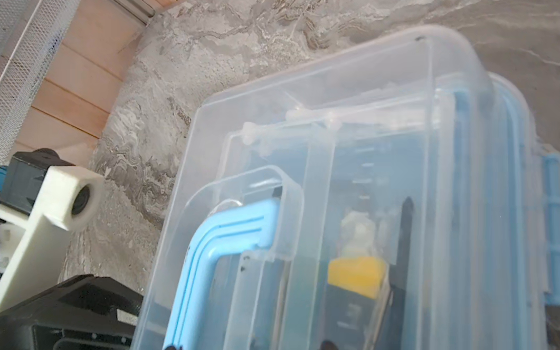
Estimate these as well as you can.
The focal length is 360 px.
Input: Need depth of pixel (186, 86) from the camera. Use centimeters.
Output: approx. 48.6 centimeters
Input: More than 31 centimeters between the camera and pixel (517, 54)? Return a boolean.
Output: false
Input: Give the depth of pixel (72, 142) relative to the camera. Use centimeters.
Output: approx. 67.0 centimeters
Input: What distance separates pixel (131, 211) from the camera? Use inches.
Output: approx. 18.3 inches
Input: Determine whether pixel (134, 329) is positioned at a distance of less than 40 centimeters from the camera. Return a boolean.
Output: true
